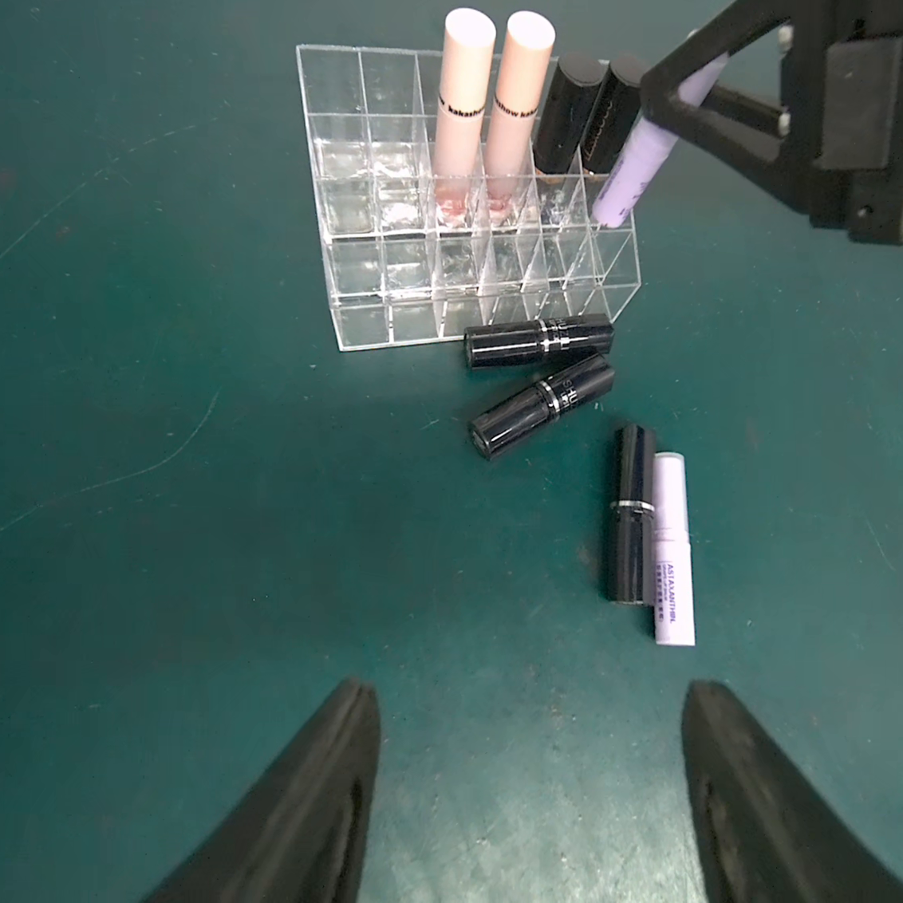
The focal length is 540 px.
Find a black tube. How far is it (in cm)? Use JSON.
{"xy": [580, 382], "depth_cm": 25.8}
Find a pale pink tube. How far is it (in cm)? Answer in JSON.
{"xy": [527, 37], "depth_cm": 19.8}
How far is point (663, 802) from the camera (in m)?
0.220
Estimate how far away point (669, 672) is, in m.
0.238
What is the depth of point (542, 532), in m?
0.246
